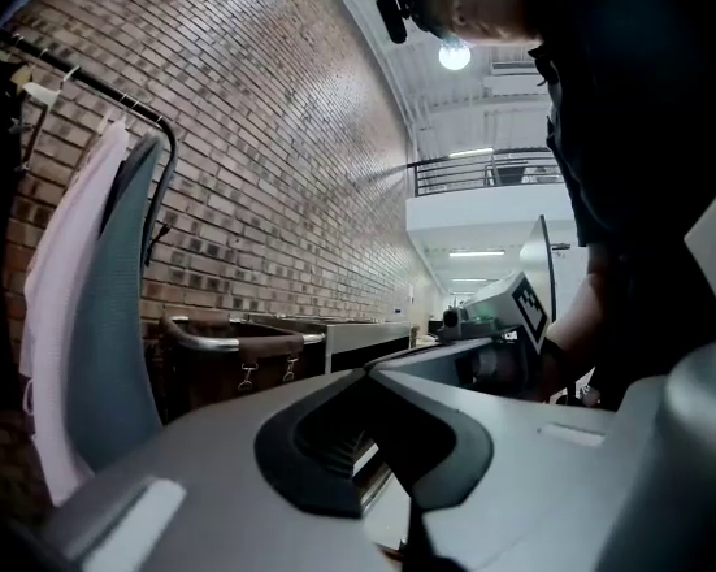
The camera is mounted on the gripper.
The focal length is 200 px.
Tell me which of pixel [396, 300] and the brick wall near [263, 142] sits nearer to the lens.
brick wall near [263, 142]
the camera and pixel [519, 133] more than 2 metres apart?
Yes.
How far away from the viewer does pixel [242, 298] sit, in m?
0.75
